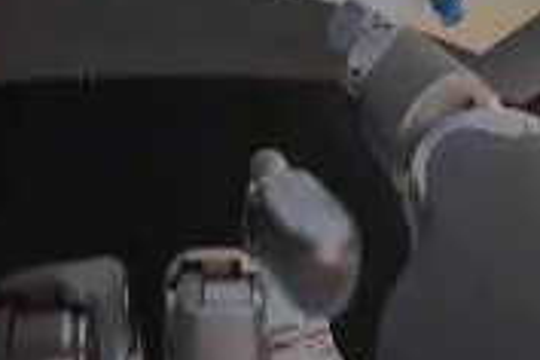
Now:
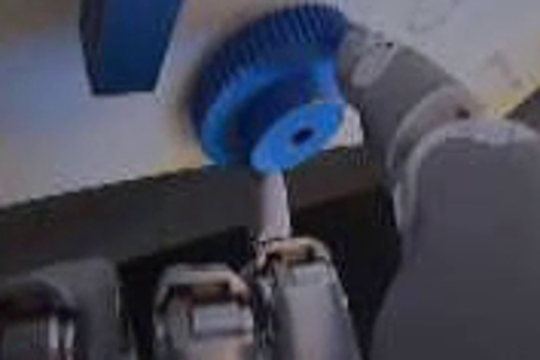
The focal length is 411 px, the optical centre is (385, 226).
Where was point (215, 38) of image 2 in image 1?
out of view
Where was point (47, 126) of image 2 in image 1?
out of view
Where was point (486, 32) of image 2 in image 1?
out of view
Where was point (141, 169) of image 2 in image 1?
out of view
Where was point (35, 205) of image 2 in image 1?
out of view
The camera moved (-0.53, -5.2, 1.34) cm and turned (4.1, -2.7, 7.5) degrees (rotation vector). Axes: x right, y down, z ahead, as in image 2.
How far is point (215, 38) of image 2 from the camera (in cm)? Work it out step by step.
Match in image 1: out of view, so can't triangulate
Estimated depth ≈ 10.4 cm
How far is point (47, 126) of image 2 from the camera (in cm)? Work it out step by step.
Match in image 1: out of view, so can't triangulate
Estimated depth ≈ 8.7 cm
